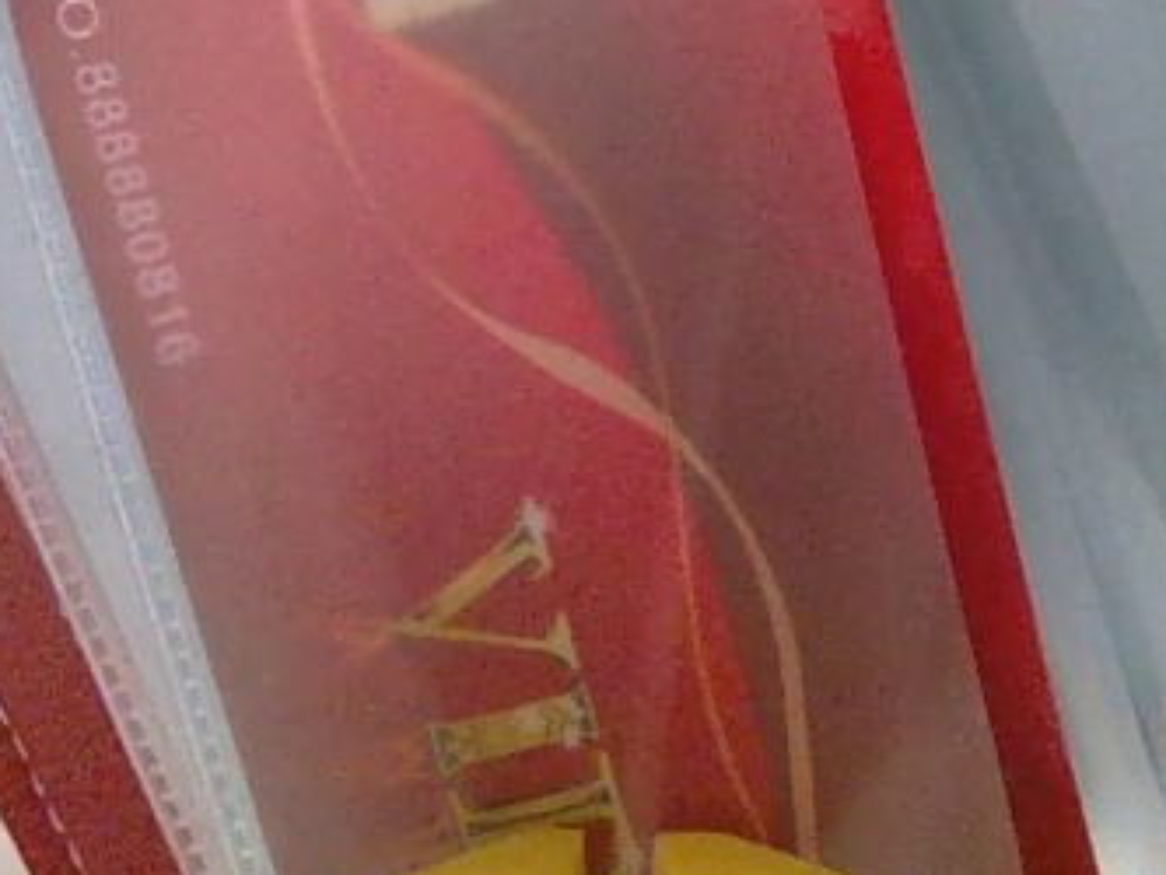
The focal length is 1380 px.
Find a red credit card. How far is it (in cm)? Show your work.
Position in the image: (463, 57)
Edge pixels: (152, 471), (947, 272)
Apparent size = sqrt((947 - 152)**2 + (471 - 272)**2) = 820 px
True size ~ 5.5 cm
Depth = focal length * true size / apparent size = 1380 * 5.5 / 820 = 9.3 cm
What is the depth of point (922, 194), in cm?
9.1
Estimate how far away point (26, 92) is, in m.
0.092
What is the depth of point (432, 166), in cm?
8.9
